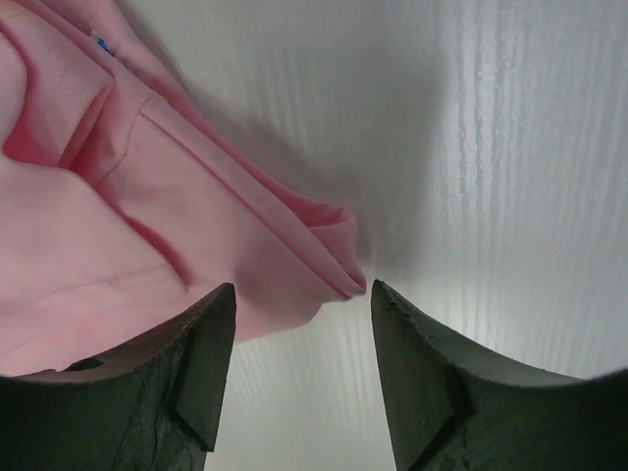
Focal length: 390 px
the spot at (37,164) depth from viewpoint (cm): 14
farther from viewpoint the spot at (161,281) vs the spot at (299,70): spot at (161,281)
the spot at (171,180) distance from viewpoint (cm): 14
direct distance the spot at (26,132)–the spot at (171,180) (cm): 5
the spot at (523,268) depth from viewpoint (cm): 14
